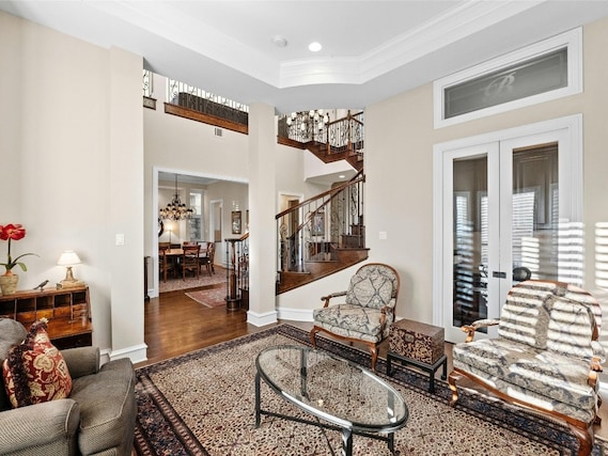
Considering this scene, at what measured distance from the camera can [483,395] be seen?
8.06ft

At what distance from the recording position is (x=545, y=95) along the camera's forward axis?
114 inches

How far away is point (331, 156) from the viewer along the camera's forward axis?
7.63 metres

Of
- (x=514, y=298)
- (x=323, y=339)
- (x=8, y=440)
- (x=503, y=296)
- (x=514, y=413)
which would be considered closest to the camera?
(x=8, y=440)

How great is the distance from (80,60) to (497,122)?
435cm

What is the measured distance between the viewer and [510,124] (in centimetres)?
310

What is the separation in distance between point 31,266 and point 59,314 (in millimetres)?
513

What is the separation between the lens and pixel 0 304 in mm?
2650

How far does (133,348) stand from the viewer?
10.5ft

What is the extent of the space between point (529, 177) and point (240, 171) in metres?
5.98

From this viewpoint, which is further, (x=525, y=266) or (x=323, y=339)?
(x=323, y=339)

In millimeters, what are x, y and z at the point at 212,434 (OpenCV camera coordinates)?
(-618, 1392, 2060)

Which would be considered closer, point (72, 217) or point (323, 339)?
point (72, 217)

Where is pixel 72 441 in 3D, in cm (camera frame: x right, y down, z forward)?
(-107, 99, 142)

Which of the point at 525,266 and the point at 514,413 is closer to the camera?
the point at 514,413

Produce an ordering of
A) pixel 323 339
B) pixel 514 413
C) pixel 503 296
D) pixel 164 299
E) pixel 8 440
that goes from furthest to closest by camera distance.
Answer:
pixel 164 299, pixel 323 339, pixel 503 296, pixel 514 413, pixel 8 440

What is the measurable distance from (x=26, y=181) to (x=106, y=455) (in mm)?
2575

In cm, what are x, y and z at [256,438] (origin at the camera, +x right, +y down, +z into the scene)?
(-31, 139, 200)

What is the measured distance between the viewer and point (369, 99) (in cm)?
434

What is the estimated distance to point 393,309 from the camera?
3420 mm

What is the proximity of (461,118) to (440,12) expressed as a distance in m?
1.11

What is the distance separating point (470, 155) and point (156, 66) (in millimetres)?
3737

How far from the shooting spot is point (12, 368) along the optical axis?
1.51 m
